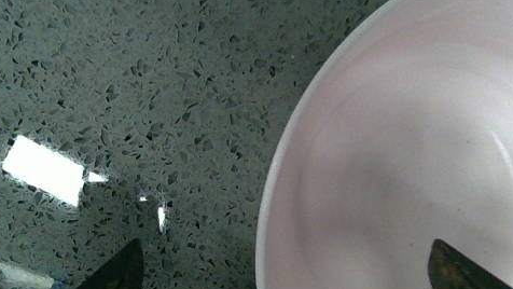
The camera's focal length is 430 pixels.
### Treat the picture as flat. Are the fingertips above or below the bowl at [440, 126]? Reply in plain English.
The fingertips appear below the bowl at [440, 126] in the picture.

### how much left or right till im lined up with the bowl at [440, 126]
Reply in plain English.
Lining my fingers up with the bowl at [440, 126] takes a sideways move of 5.0 cm right.

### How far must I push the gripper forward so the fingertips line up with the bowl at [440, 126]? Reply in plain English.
Projected onto the approach axis, the distance from the fingertips to the bowl at [440, 126] comes to 3.7 cm.

